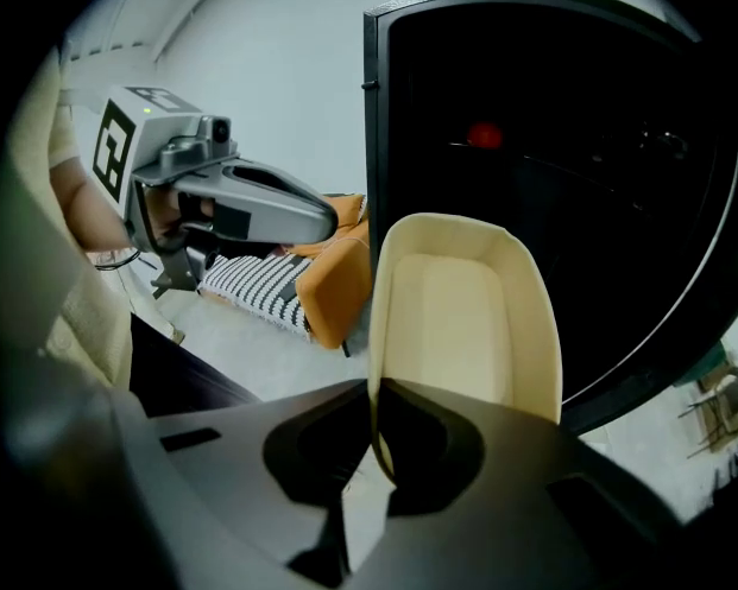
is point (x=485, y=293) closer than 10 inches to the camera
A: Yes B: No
A: Yes
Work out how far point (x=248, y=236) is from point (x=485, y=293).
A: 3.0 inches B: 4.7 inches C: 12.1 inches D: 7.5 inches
D: 7.5 inches
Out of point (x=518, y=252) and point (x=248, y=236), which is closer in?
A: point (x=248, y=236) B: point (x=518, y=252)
A: point (x=248, y=236)
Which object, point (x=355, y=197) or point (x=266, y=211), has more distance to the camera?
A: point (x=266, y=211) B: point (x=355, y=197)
B: point (x=355, y=197)
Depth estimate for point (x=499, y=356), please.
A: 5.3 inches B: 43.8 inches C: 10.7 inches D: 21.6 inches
A: 5.3 inches
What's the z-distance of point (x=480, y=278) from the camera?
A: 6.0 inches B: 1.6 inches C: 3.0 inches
A: 6.0 inches
